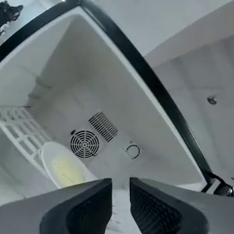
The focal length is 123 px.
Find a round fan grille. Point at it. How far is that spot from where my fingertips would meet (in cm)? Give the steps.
Where the fingertips would meet: at (128, 176), depth: about 11.0 cm
Round fan grille: at (84, 144), depth: about 33.5 cm
Forward = object depth - fingertip depth = 33.5 - 11.0 = 22.5 cm
Right of the fingertips: about -10.8 cm
Down from the fingertips: about 1.4 cm
Total distance = sqrt(forward^2 + right^2 + down^2) = sqrt(22.5^2 + (-10.8)^2 + 1.4^2) = 25.0 cm
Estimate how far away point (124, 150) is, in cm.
37.1
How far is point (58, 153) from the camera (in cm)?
23.9
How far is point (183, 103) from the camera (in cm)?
367.1
